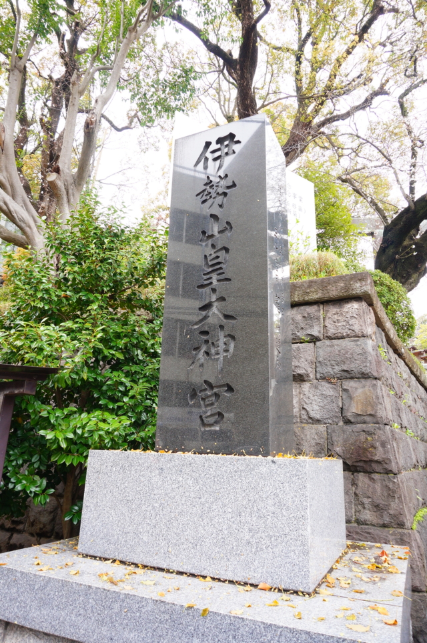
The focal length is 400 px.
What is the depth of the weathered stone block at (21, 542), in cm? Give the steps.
Opposite edges: (9, 544), (37, 538)
Physical size ≈ 29.2 cm
Apparent size = √((37 − 9)² + (544 − 538)²) = 29 px
Depth = focal length × physical size / apparent size = 400 × 29.2 / 29 = 402.8 cm
